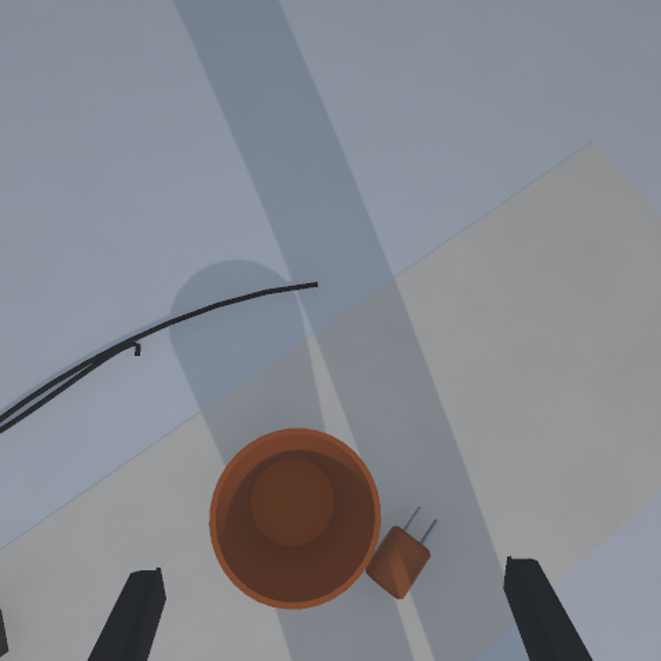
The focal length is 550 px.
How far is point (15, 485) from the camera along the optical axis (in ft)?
1.12

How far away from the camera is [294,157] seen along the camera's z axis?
0.41 m

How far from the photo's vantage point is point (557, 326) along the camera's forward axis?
0.39m

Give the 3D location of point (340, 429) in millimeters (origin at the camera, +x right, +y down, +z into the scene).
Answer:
(7, 65, 364)

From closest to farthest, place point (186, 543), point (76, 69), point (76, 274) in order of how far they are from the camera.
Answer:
point (186, 543), point (76, 274), point (76, 69)

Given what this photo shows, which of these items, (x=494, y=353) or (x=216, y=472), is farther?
(x=494, y=353)

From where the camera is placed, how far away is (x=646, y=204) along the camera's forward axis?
42.1 cm

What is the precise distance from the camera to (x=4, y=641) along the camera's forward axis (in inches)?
12.60

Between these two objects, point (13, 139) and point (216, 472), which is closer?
point (216, 472)

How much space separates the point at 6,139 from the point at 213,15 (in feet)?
0.59

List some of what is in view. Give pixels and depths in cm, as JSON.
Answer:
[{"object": "cup", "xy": [294, 518], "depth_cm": 34.6}, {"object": "charger", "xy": [400, 558], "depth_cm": 32.5}]

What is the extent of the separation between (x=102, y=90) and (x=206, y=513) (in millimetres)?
310

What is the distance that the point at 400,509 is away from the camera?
35.7 centimetres

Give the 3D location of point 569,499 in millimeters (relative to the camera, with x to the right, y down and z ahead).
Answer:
(159, 112, 367)

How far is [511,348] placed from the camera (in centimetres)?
38.7

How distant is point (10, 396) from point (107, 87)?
0.23 m

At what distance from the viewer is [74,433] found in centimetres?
35.0

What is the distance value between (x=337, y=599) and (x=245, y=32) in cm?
41.2
